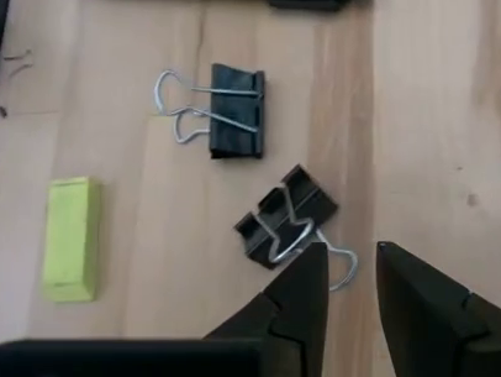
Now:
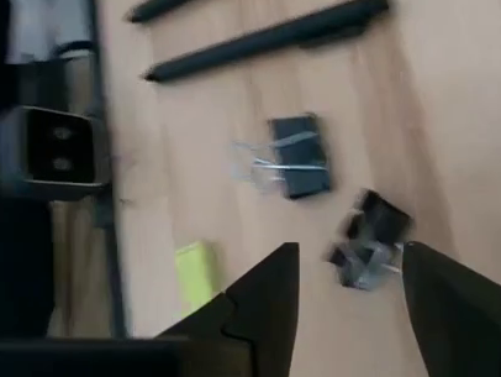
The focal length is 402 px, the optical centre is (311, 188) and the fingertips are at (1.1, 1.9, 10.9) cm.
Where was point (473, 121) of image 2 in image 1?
[419, 128]
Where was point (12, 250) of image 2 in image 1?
out of view
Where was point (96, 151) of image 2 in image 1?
out of view
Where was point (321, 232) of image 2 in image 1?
[239, 201]
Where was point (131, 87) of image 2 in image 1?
out of view
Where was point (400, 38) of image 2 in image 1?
[372, 28]
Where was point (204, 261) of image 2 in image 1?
[87, 201]
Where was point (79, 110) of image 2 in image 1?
out of view
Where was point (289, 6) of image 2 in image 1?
out of view
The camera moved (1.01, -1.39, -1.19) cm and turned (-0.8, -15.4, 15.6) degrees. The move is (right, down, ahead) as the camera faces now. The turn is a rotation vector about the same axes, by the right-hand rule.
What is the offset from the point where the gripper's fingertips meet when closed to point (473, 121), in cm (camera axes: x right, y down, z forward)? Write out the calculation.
Match in image 1: (419, 128)
Lens distortion: small
Corrected for the turn = (419, 128) rotated by (0.8, 15.4, -15.6) degrees = (522, 69)
Disparity in y = 69 - 121 = -52 px
Pixels from centre = 69 - 188 = -119 px
Depth = (focal length * move down - pixels from centre * move ahead) / disparity = (402 * (-1.39) - (-119) * (-1.19)) / (-52) = (-558.78 - 141.61) / (-52) = -700.39 / (-52) = 13.5 cm
Right of the camera = (x - centre x) * depth / focal length = (473 - 311) * 13.5 / 402 = 5.4 cm
Down from the camera = (y - centre y) * depth / focal length = (121 - 188) * 13.5 / 402 = -2.2 cm
Offset = (right, down, depth) - fingertips = (5.4, -2.2, 13.5) - (1.1, 1.9, 10.9) = (4.3, -4.1, 2.6) cm
Between the fingers? no
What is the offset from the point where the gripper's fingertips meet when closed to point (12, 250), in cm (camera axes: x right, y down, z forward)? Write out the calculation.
Match in image 1: out of view, so can't triangulate
Depth ~ 26.1 cm
Right of the camera ~ -19.6 cm
Down from the camera ~ 4.0 cm
Offset = (right, down, depth) - fingertips = (-19.6, 4.0, 26.1) - (1.1, 1.9, 10.9) = (-20.7, 2.1, 15.2) cm
Between the fingers? no
